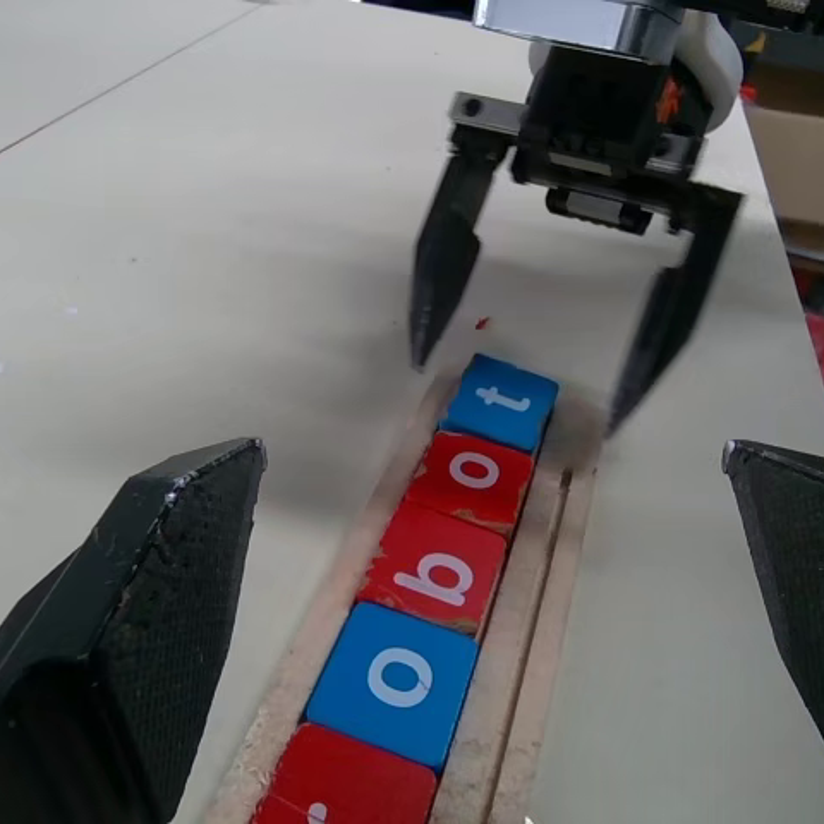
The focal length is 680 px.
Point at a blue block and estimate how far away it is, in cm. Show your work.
Position in the image: (390, 690)
Edge pixels: (330, 656), (460, 706)
Size in pixels = √((460 - 330)² + (706 - 656)²) = 139 px
Actual size ≈ 2.8 cm
Depth = focal length × actual size / size in pixels = 680 × 2.8 / 139 = 13.7 cm
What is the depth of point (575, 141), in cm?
18.0
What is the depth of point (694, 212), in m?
0.18
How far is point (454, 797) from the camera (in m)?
0.13
